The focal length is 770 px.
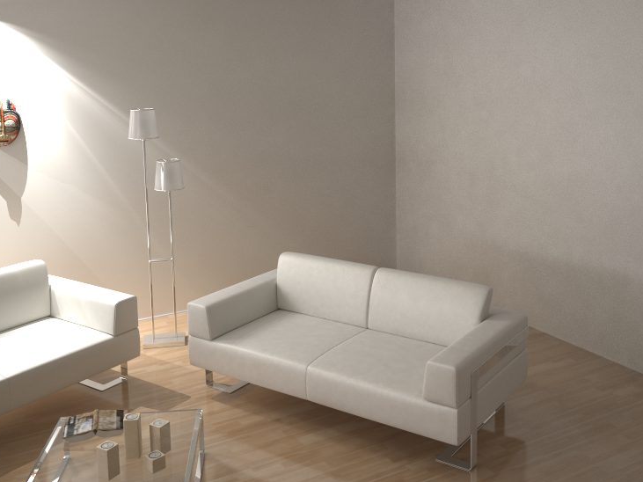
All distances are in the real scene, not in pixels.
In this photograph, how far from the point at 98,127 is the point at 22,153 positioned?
21.6 inches

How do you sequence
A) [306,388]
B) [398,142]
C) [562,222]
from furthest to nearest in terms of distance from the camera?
[398,142], [562,222], [306,388]

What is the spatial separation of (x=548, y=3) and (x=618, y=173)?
4.14 feet

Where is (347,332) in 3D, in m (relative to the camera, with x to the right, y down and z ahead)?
(0.16, 0.53, 4.61)

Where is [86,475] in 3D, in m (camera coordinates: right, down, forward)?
(-1.01, 1.00, 3.49)

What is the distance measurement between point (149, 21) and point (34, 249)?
184cm

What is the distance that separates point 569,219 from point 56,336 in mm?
3366

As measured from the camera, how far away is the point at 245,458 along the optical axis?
4078 mm

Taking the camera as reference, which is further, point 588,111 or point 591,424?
point 588,111

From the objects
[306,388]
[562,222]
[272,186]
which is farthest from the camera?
[272,186]

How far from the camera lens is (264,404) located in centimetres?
466

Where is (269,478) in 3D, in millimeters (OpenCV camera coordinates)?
(-248, 1132, 3897)

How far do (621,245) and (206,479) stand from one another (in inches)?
113

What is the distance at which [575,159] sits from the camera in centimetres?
509

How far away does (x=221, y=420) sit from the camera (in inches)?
176

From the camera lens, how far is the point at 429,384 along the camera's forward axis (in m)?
3.76

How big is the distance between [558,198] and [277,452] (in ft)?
8.47

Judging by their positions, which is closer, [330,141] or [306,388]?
[306,388]

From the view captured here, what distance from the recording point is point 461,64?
595 cm

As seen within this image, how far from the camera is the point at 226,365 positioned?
456 centimetres

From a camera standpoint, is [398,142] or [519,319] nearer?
[519,319]

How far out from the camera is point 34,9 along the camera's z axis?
5212 millimetres

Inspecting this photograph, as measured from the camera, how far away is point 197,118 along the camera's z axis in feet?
19.5
